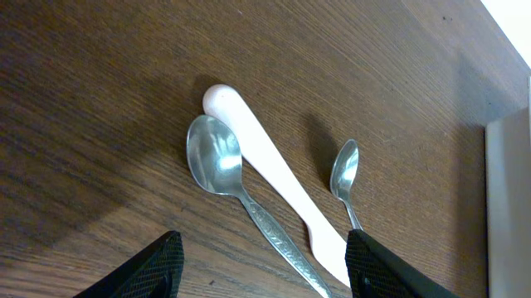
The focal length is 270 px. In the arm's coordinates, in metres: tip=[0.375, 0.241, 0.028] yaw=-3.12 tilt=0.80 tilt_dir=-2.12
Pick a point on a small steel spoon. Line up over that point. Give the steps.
Small steel spoon: pixel (346, 175)
Spot straight below the gripper: (221, 232)
Offset right in the picture ≈ 0.078 m
Offset up in the picture ≈ 0.031 m
Picture right, in the arm's axes = (cos(yaw), sin(yaw)) = (cos(-3.12), sin(-3.12)) = (-1.000, -0.022)
Picture up, in the arm's axes = (-sin(yaw), cos(yaw)) = (0.022, -1.000)
Move = offset right * picture right + offset up * picture up = 0.078 * (-1.000, -0.022) + 0.031 * (0.022, -1.000) = (-0.077, -0.033) m
New position = tip + move = (0.375, 0.241) + (-0.077, -0.033) = (0.298, 0.208) m
Length of the move = sqrt((-0.077)^2 + (-0.033)^2) = 0.084 m
Lined up before the move (within 0.02 m)? 0.084 >= 0.02, so no
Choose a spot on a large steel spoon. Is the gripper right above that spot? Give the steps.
Large steel spoon: pixel (228, 175)
Spot straight below the gripper: (221, 232)
Offset right in the picture ≈ -0.001 m
Offset up in the picture ≈ 0.027 m
Picture right, in the arm's axes = (cos(yaw), sin(yaw)) = (cos(-3.12), sin(-3.12)) = (-1.000, -0.022)
Picture up, in the arm's axes = (-sin(yaw), cos(yaw)) = (0.022, -1.000)
Move = offset right * picture right + offset up * picture up = -0.001 * (-1.000, -0.022) + 0.027 * (0.022, -1.000) = (0.002, -0.027) m
New position = tip + move = (0.375, 0.241) + (0.002, -0.027) = (0.377, 0.214) m
Length of the move = sqrt(0.002^2 + (-0.027)^2) = 0.027 m
Lined up (within 0.02 m)? 0.027 >= 0.02, so no
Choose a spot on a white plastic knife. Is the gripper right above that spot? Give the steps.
White plastic knife: pixel (274, 175)
Spot straight below the gripper: (221, 232)
Offset right in the picture ≈ 0.028 m
Offset up in the picture ≈ 0.029 m
Picture right, in the arm's axes = (cos(yaw), sin(yaw)) = (cos(-3.12), sin(-3.12)) = (-1.000, -0.022)
Picture up, in the arm's axes = (-sin(yaw), cos(yaw)) = (0.022, -1.000)
Move = offset right * picture right + offset up * picture up = 0.028 * (-1.000, -0.022) + 0.029 * (0.022, -1.000) = (-0.027, -0.030) m
New position = tip + move = (0.375, 0.241) + (-0.027, -0.030) = (0.348, 0.211) m
Length of the move = sqrt((-0.027)^2 + (-0.030)^2) = 0.040 m
Lined up (within 0.02 m)? 0.040 >= 0.02, so no
